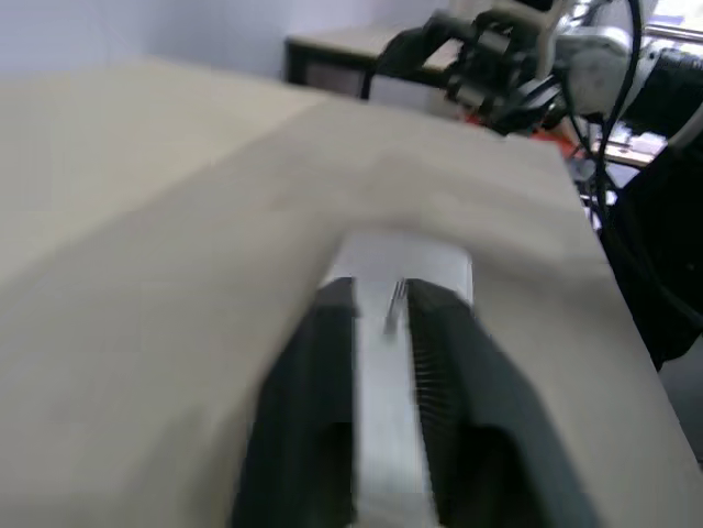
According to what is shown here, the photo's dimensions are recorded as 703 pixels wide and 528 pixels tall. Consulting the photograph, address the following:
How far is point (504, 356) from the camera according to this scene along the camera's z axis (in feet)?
0.242

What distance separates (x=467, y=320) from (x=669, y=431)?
232 mm

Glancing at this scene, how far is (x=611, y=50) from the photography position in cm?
33.0

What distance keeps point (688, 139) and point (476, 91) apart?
7.64 inches

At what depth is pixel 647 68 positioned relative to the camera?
1.121ft

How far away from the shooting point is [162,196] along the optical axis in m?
0.373

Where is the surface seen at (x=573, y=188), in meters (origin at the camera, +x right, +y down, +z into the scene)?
(0.286, -0.101, 0.553)

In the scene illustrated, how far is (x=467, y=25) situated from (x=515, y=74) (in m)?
0.047

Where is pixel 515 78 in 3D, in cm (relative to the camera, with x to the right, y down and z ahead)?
(11.5, -13.2, 30.1)

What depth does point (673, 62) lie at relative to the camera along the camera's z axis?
33.7cm

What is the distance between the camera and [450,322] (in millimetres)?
75

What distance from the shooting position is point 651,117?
356mm

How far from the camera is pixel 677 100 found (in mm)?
346

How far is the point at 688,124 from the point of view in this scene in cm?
35.0

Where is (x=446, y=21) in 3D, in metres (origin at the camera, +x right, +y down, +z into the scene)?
(0.066, -0.169, 0.296)
